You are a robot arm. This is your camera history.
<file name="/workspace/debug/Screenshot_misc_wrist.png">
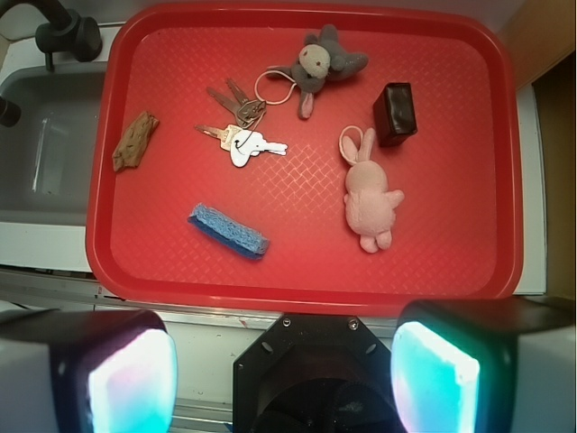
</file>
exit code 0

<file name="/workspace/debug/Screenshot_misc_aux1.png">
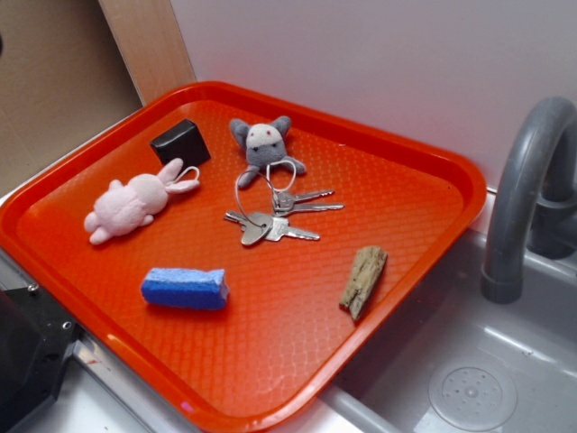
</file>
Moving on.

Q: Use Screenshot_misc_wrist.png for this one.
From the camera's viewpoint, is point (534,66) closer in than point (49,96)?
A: yes
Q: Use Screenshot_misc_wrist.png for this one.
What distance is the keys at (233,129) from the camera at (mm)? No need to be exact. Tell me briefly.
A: It's about 286 mm away.
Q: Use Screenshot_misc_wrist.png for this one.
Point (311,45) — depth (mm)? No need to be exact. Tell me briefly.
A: Around 261 mm.
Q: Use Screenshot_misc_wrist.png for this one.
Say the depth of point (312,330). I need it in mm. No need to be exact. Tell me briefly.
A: Approximately 260 mm.
